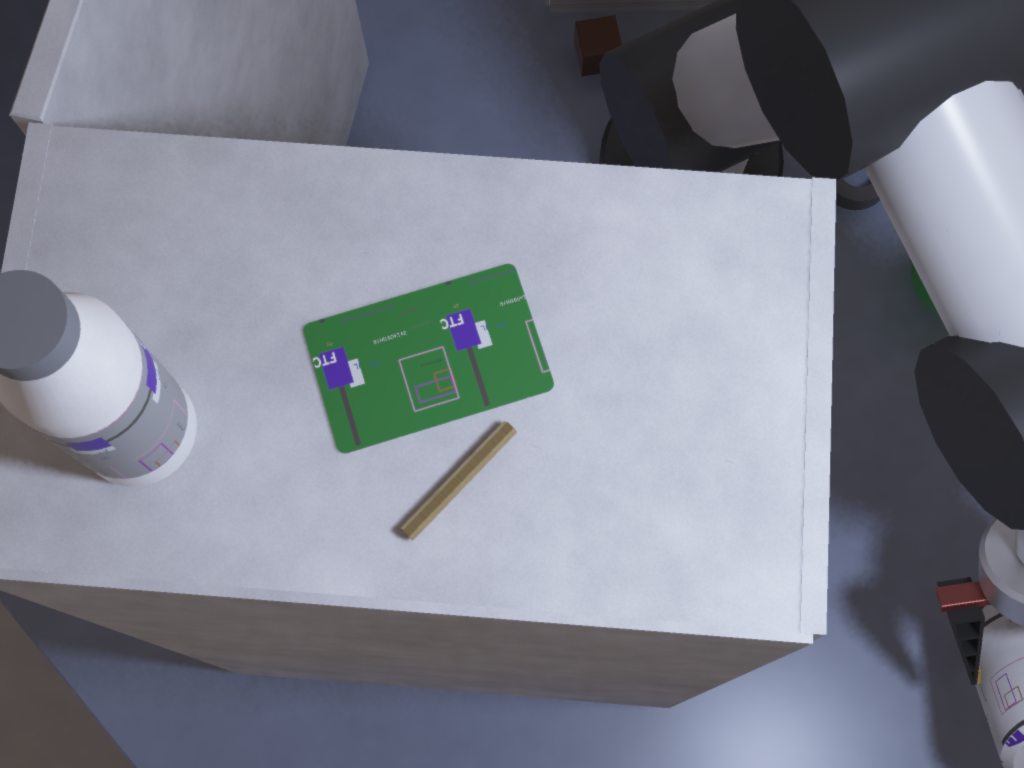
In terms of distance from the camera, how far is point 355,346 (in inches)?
21.65

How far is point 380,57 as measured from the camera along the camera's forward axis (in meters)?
1.171

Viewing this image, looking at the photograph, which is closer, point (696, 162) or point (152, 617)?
point (152, 617)

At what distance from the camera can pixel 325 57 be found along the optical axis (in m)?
1.019

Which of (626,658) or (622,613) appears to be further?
(626,658)

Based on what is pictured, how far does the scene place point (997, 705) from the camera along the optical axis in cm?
89.7

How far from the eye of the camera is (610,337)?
0.551 meters

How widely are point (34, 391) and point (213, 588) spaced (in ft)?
0.414

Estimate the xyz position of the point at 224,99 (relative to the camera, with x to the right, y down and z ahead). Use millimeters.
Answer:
(-162, -161, 808)

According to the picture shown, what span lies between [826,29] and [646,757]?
0.568 metres

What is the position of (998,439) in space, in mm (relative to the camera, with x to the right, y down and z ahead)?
(246, 28, 723)

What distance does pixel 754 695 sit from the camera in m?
1.035

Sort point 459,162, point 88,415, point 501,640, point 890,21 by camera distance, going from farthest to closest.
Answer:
point 890,21, point 501,640, point 459,162, point 88,415

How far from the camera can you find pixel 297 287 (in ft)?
1.828

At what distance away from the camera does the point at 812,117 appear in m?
0.704

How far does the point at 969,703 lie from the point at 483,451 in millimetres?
638

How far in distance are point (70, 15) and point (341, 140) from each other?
542mm

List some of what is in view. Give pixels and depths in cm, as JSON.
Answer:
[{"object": "bottle", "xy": [89, 383], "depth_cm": 43.7}, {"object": "card", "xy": [427, 358], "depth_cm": 54.8}]
